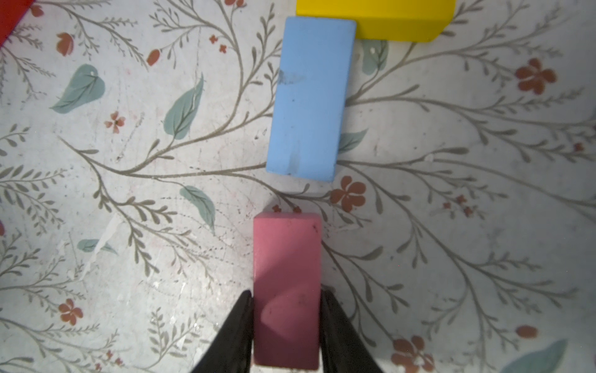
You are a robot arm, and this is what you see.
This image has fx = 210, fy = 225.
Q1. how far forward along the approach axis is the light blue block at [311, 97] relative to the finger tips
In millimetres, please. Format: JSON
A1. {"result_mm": 28}

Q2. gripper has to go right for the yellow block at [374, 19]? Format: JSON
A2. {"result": true}

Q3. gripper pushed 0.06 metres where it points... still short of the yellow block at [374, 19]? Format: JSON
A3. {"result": false}

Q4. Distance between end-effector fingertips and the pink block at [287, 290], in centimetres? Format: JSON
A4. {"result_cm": 1.3}

